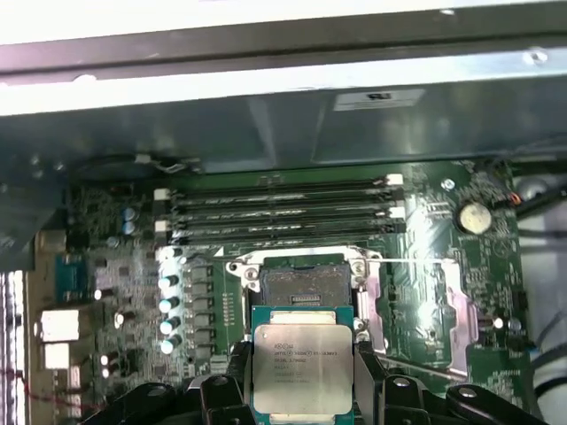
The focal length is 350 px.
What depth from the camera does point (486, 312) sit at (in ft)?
0.743

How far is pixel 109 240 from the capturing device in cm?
23.7

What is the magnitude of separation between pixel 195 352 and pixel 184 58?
0.196m

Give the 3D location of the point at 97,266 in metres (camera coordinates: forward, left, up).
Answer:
(0.236, 0.126, -0.033)

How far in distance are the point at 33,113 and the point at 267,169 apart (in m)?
0.155

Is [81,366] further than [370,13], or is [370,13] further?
[81,366]

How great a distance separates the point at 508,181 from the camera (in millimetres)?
231

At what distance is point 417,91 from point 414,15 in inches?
1.48

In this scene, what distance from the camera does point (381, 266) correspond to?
0.757ft

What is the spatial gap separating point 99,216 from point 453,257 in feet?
0.784

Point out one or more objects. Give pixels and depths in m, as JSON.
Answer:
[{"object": "socket", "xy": [301, 282], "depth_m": 0.229}, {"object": "cpu", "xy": [301, 373], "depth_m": 0.148}, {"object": "motherboard", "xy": [116, 230], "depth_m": 0.238}]

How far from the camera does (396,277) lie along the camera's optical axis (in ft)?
0.754

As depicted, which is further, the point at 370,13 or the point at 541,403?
the point at 541,403

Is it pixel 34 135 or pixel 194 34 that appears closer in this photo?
pixel 194 34

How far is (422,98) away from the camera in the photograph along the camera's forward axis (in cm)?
12.7

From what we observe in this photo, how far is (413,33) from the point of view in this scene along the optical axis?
8.5cm

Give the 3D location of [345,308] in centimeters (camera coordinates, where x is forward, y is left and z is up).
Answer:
(15.7, -2.8, -4.1)

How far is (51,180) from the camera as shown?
0.623ft
